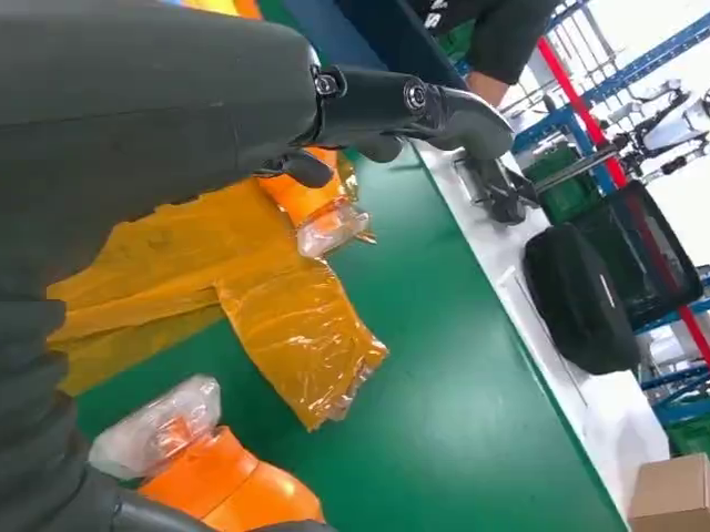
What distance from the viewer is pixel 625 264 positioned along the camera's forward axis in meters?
1.409

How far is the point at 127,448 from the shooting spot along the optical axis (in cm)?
22.2

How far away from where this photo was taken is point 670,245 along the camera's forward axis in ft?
4.447

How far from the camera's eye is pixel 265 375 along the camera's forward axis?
0.330 metres

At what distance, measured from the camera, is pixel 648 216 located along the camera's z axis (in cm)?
137.5

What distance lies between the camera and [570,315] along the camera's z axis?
756 mm

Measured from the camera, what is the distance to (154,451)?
8.84 inches

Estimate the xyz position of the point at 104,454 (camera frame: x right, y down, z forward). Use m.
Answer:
(-0.111, 0.085, 0.222)

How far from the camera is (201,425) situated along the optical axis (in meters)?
0.236

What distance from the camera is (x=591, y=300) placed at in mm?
750
